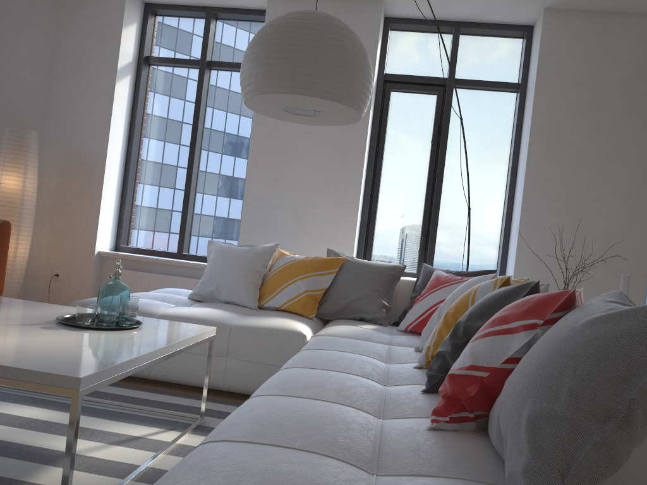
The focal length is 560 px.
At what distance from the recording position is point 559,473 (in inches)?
37.8

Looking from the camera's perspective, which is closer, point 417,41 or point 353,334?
point 353,334

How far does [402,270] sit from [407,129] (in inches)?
74.8

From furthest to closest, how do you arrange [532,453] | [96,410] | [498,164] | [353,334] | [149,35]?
[149,35]
[498,164]
[353,334]
[96,410]
[532,453]

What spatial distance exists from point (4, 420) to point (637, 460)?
225cm

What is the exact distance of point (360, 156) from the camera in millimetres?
4704

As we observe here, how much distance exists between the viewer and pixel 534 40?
476cm

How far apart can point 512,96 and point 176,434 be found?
4.10 meters

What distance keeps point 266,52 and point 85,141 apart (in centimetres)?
336

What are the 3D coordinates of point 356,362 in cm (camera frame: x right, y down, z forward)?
(13, 46, 217)

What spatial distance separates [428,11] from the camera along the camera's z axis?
4831 mm

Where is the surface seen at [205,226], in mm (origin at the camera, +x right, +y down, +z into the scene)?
(-1126, -154, 5354)

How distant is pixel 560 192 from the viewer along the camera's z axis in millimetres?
4479

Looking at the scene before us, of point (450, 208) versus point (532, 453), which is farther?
point (450, 208)

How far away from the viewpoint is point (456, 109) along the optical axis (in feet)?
16.6

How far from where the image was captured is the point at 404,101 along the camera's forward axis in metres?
5.13

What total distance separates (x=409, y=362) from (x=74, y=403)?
54.0 inches

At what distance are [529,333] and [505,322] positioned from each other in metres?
0.10

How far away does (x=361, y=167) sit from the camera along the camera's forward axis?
4.70 m

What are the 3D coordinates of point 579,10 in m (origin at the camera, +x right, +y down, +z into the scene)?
(2.05, -1.86, 4.49)

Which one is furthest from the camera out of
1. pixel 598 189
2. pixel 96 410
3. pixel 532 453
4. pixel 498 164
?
pixel 498 164

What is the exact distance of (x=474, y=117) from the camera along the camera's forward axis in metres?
5.04

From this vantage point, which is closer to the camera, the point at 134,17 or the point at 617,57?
the point at 617,57
